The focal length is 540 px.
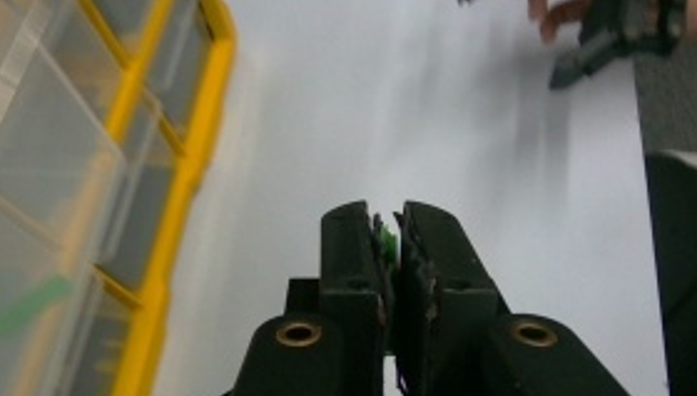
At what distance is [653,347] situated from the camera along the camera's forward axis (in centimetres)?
33.9

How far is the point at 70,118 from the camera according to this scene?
0.901 ft

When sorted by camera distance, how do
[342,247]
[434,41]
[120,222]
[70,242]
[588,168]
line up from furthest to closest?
[434,41], [588,168], [120,222], [70,242], [342,247]

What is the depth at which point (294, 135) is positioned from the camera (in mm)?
445

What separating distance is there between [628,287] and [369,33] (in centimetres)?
29.7

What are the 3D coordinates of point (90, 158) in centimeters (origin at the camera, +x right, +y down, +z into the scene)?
(-14.0, -2.1, 29.1)

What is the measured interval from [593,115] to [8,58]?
39.1 centimetres

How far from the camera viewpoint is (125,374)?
0.332m

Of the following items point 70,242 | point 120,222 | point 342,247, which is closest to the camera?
point 342,247

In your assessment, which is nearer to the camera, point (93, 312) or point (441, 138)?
point (93, 312)

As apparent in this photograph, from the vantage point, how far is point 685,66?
1254 millimetres

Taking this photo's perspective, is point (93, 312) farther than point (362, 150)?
No

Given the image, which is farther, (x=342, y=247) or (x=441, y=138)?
(x=441, y=138)

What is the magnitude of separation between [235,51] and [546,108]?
0.273 metres

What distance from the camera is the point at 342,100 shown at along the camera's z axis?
45.9 cm

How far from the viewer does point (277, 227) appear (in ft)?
1.326

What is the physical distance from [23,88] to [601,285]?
353 millimetres

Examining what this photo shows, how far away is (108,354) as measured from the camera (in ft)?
1.056

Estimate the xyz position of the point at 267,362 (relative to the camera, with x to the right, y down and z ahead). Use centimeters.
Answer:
(-1.0, 2.1, 6.6)

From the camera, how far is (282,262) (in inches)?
15.34

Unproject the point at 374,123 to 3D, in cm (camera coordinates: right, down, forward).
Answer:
(2.1, -6.0, 44.5)

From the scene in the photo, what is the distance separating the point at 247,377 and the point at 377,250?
41 millimetres
